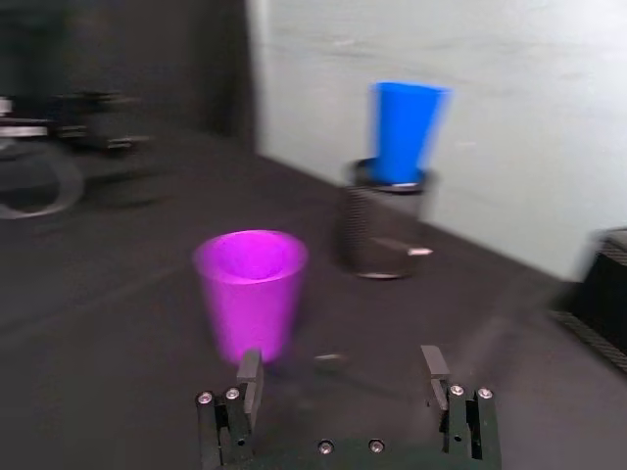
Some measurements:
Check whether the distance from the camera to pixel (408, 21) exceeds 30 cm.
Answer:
yes
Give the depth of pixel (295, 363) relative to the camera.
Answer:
That's 28.2 cm.
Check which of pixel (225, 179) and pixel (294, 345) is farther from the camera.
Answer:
Pixel (225, 179) is farther.
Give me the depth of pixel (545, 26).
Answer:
56.4 cm from the camera.
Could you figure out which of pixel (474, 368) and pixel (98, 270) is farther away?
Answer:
Pixel (98, 270) is further.
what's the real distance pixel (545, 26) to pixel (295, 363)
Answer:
Around 60.7 cm, point to point.
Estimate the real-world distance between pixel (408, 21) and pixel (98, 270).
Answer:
67.2 cm
